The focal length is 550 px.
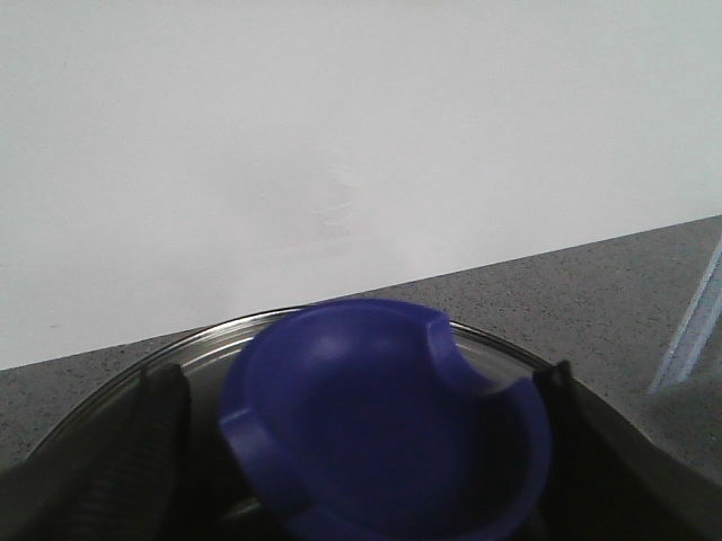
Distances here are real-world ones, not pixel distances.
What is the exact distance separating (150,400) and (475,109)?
36.9cm

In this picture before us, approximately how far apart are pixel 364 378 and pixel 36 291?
303mm

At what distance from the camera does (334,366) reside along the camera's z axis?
4.57 inches

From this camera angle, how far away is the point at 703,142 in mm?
548

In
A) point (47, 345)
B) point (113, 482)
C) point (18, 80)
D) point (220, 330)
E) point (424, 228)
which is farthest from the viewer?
point (424, 228)

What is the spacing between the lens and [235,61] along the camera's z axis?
1.068ft

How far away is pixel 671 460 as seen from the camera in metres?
0.077

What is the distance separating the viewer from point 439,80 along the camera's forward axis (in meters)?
0.392

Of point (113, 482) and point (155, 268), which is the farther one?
point (155, 268)

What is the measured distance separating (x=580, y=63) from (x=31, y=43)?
0.374m

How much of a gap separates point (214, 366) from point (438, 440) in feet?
0.336

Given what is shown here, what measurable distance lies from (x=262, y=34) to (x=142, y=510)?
0.967 ft

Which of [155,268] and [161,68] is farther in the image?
[155,268]

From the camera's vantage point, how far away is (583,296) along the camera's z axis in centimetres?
46.7

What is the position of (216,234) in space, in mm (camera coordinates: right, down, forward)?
(-99, -9, 378)

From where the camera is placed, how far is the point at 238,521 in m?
0.186

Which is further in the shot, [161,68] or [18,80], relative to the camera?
[161,68]

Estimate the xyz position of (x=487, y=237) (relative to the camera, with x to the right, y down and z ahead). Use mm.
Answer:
(111, -10, 489)

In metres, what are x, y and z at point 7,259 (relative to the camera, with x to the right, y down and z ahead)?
(-0.206, 0.007, 0.327)

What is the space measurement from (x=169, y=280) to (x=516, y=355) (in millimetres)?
269

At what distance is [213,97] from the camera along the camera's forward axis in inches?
12.99

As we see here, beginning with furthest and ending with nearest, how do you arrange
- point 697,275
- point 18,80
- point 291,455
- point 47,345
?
1. point 697,275
2. point 47,345
3. point 18,80
4. point 291,455

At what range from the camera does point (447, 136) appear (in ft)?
1.369
